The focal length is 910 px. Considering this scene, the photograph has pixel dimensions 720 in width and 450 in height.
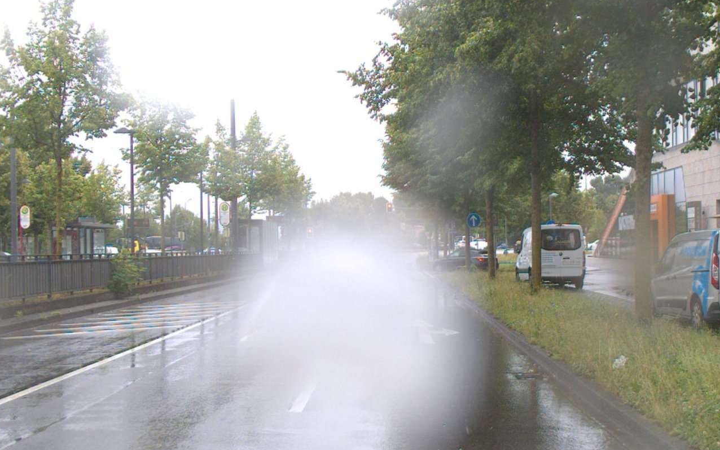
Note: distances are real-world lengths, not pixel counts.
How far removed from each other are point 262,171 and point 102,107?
95.4 ft

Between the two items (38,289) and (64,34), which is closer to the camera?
(38,289)

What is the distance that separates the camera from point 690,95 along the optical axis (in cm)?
1271

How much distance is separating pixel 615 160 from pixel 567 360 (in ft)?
33.7

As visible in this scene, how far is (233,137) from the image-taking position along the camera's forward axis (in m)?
53.1

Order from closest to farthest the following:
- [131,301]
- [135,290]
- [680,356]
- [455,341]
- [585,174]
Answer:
[680,356] < [585,174] < [131,301] < [135,290] < [455,341]

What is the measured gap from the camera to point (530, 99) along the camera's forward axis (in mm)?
23053

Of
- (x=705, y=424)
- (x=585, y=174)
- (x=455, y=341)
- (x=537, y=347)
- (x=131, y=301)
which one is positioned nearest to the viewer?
(x=705, y=424)

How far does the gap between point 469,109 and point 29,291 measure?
11.2 metres

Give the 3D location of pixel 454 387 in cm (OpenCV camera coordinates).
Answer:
(392, 640, 3747)

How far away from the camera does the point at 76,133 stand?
23.9 meters

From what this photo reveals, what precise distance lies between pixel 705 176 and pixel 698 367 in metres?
42.0

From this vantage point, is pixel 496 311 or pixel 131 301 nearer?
pixel 496 311

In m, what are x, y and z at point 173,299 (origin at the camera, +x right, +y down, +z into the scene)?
(-5.72, 2.20, 28.28)

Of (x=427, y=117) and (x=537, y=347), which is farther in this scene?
(x=427, y=117)

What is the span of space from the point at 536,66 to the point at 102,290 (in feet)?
42.1

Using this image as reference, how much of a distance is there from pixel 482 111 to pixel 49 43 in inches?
429

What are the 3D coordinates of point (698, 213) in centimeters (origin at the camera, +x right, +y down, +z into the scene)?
(1774, -58, 4682)

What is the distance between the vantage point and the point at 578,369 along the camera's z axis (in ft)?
34.4

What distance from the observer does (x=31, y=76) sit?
2155 centimetres

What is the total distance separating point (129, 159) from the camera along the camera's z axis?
32000 millimetres

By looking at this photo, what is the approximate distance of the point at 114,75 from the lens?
916 inches

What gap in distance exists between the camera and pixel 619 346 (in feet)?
33.6
